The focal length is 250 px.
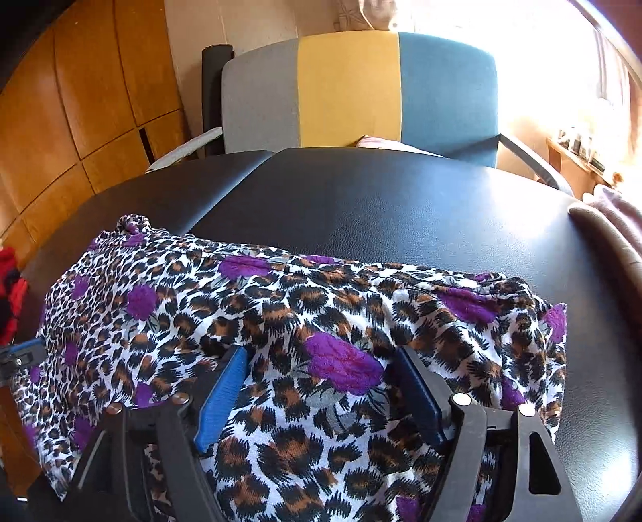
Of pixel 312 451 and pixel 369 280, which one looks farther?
pixel 369 280

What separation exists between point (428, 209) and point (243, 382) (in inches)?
8.94

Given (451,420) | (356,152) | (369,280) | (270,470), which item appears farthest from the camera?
(356,152)

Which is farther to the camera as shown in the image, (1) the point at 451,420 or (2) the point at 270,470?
(2) the point at 270,470

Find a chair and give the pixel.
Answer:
(356, 88)

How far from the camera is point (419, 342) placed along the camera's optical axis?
11.9 cm

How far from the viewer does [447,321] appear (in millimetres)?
117

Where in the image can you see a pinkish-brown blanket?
(614,217)

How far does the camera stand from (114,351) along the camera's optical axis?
0.382 ft

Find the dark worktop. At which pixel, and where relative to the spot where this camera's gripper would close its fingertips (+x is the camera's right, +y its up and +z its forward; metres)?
[401,200], offset (0.086, 0.121, 0.117)

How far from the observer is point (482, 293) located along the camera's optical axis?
0.424ft

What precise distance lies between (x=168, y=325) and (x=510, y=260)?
26.6cm

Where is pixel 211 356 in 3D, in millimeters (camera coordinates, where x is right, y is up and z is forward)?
(-57, -41, 118)

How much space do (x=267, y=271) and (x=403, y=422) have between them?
4.38 inches

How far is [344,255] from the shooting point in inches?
7.47

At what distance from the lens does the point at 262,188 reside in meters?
0.298

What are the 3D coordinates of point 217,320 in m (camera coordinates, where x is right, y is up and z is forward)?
(-0.055, -0.022, 0.124)

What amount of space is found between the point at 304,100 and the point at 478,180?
74.9 centimetres

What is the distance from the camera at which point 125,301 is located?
142 millimetres

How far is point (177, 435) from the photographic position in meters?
0.052
